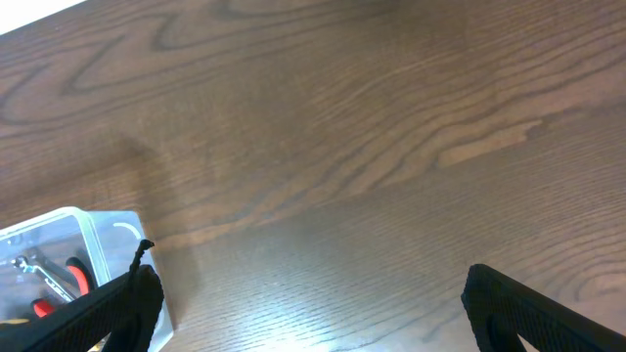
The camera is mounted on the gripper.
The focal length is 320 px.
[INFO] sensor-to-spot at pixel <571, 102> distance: 343 millimetres
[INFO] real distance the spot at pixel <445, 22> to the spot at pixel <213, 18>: 279 millimetres
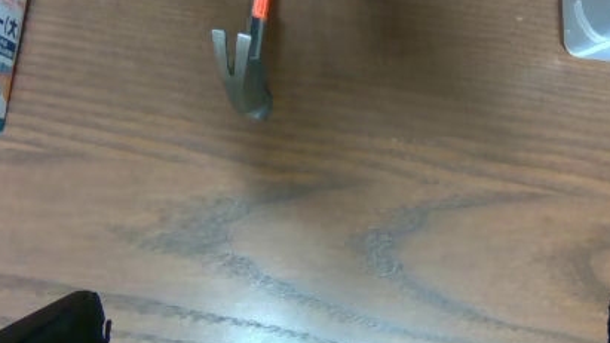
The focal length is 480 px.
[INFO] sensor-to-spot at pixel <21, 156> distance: 264 millimetres
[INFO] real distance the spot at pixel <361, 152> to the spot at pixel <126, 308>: 141 millimetres
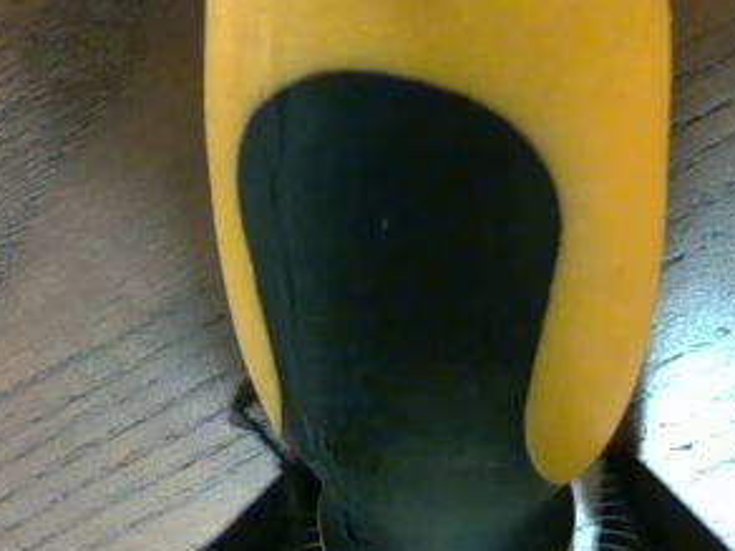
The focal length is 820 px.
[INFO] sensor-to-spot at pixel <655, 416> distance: 87 millimetres
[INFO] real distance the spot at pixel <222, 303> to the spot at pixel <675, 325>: 46 millimetres
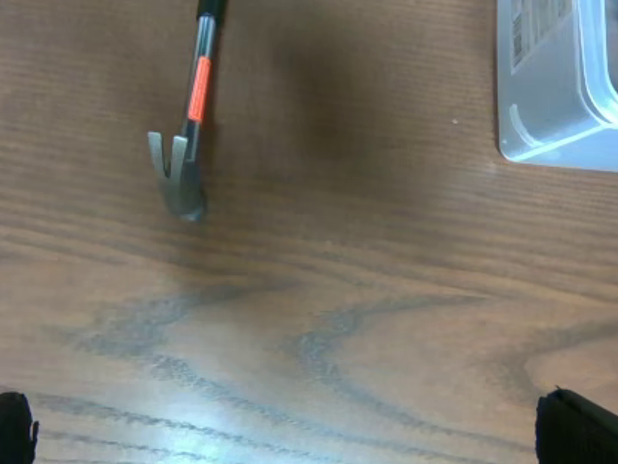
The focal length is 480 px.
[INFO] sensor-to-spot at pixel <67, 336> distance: 240 millimetres
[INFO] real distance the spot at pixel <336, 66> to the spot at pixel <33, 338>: 216 millimetres
